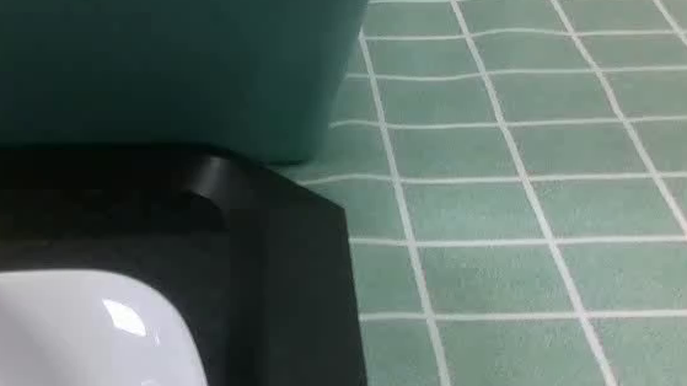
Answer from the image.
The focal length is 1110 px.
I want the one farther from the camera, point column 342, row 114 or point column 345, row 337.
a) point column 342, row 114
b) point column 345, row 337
a) point column 342, row 114
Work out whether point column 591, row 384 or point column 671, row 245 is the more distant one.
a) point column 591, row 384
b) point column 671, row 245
b) point column 671, row 245
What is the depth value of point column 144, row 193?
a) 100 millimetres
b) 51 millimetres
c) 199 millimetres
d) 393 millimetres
d) 393 millimetres
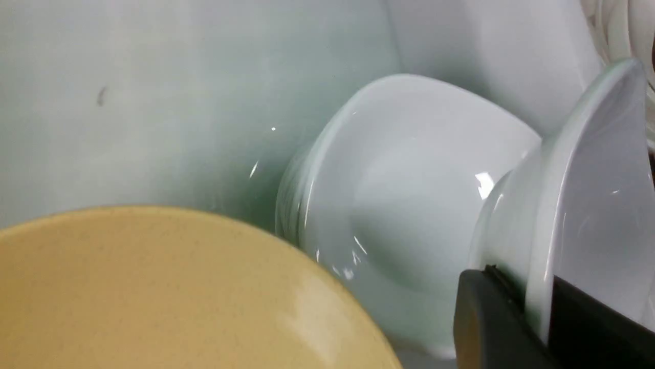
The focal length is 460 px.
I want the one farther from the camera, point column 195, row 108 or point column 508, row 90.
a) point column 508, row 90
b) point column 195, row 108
b) point column 195, row 108
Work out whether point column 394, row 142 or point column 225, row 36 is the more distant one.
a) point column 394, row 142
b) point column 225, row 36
b) point column 225, row 36
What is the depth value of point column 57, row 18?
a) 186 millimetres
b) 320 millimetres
b) 320 millimetres
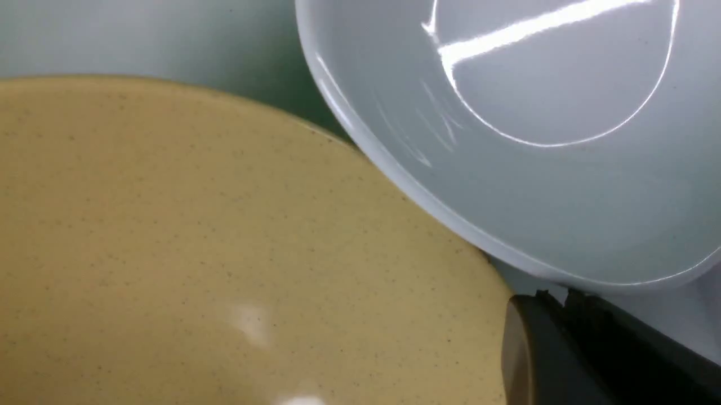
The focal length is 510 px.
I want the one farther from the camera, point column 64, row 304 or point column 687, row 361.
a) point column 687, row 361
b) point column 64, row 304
b) point column 64, row 304
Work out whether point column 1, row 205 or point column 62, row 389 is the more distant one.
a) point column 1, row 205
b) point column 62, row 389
b) point column 62, row 389
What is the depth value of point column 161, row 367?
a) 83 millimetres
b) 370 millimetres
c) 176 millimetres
c) 176 millimetres
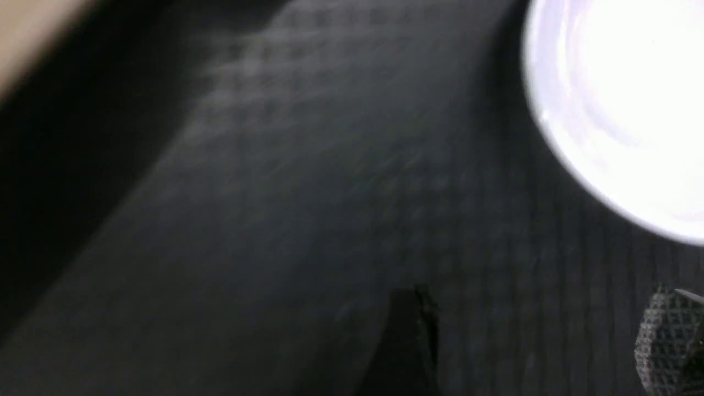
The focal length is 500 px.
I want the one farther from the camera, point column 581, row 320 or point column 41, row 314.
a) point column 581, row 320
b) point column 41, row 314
a) point column 581, row 320
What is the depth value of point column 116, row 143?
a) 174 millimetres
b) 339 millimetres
a) 174 millimetres
